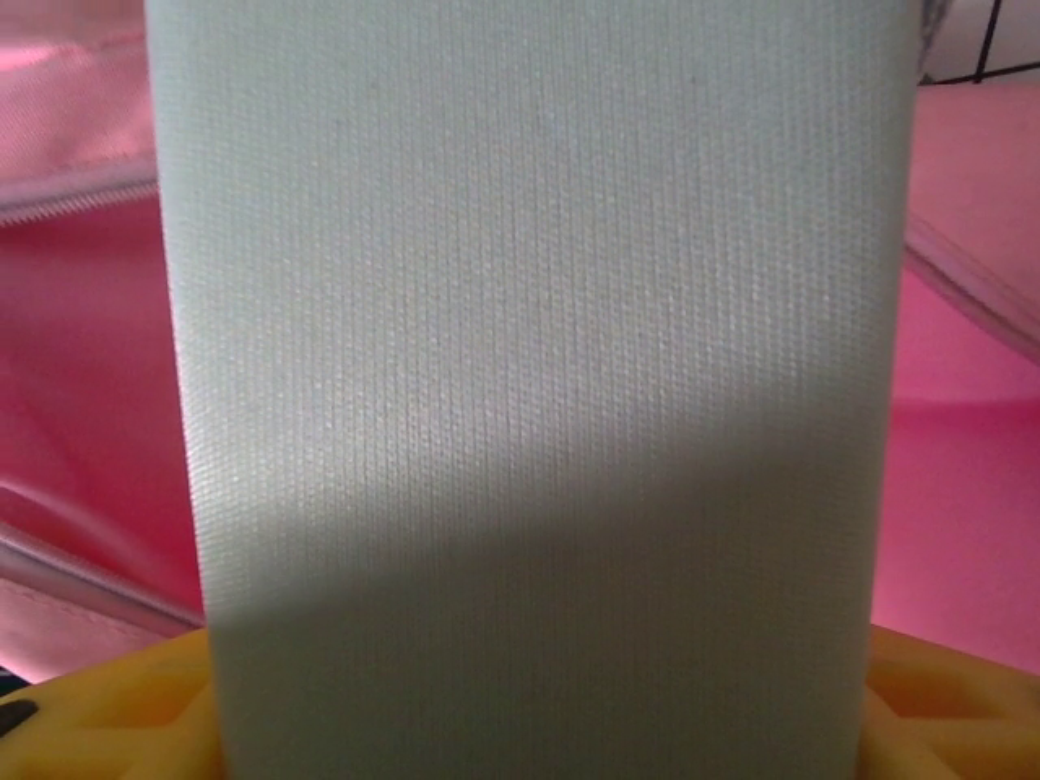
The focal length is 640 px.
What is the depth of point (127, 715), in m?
0.066
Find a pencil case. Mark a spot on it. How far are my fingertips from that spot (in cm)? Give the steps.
Where the fingertips would meet: pixel (533, 633), depth ≈ 9.3 cm
Pencil case: pixel (537, 392), depth ≈ 5.2 cm
Ahead = object depth - fingertip depth = 5.2 - 9.3 = -4.1 cm
Right of the fingertips ≈ -0.1 cm
Down from the fingertips ≈ -3.5 cm
Total distance = sqrt(ahead^2 + right^2 + down^2) = sqrt((-4.1)^2 + (-0.1)^2 + (-3.5)^2) = 5.4 cm
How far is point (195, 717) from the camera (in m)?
0.061
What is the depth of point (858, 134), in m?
0.048
